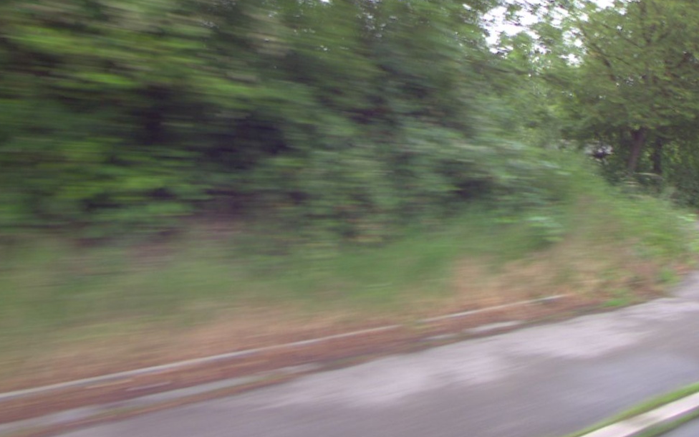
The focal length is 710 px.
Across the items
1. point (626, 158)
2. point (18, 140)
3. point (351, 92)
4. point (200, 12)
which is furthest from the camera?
point (626, 158)

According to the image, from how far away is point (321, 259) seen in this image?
259 inches

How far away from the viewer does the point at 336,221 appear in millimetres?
6866

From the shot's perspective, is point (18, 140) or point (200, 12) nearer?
point (200, 12)

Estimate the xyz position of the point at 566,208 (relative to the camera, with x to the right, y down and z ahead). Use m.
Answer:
(2.83, -0.13, 9.13)

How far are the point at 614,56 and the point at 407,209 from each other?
21105 millimetres

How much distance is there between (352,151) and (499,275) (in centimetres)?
203

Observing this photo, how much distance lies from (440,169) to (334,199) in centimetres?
177

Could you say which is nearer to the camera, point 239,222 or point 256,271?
point 256,271

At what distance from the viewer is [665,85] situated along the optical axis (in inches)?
1045

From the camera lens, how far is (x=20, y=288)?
500 cm

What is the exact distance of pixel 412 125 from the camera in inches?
366

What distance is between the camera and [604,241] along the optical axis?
8.61 metres

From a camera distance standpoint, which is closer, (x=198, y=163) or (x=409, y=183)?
(x=198, y=163)

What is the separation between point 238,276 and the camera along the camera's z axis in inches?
235

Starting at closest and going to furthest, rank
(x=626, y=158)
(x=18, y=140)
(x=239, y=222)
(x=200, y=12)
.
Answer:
(x=200, y=12) → (x=18, y=140) → (x=239, y=222) → (x=626, y=158)

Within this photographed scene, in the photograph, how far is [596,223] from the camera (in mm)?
8597

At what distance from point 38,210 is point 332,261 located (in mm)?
2594

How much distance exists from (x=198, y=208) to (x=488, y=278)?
296cm

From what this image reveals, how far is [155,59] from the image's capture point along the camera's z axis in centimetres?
548

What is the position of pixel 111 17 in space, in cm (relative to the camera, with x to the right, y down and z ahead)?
(-187, -153, 561)

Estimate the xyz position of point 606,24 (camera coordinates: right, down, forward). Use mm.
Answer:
(8805, -6356, 23551)

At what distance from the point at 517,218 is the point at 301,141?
267cm
